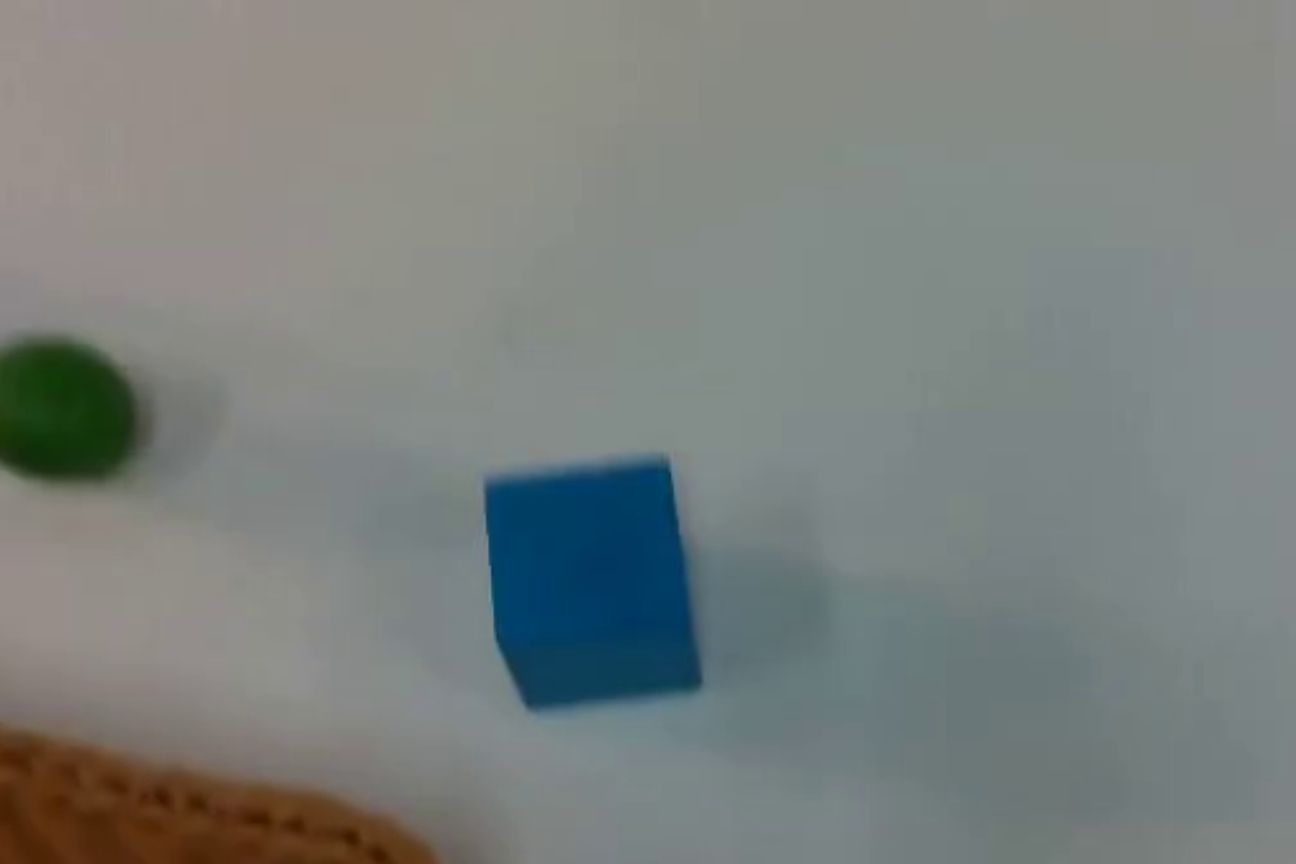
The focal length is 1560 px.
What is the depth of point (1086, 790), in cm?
42.4
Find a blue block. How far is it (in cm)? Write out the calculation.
Position in the image: (592, 579)
Opposite edges: (575, 469), (604, 701)
Size in the image = √((604 − 575)² + (701 − 469)²) = 234 px
Physical size ≈ 6.5 cm
Depth = focal length × physical size ÷ size in the image = 1560 × 6.5 ÷ 234 = 43.3 cm
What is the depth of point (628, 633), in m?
0.397
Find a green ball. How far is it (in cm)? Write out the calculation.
Position in the image: (60, 410)
Opposite edges: (72, 340), (72, 482)
Size in the image = 482 − 340 = 142 px
Physical size ≈ 4.0 cm
Depth = focal length × physical size ÷ size in the image = 1560 × 4.0 ÷ 142 = 43.9 cm
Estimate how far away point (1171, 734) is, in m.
0.431
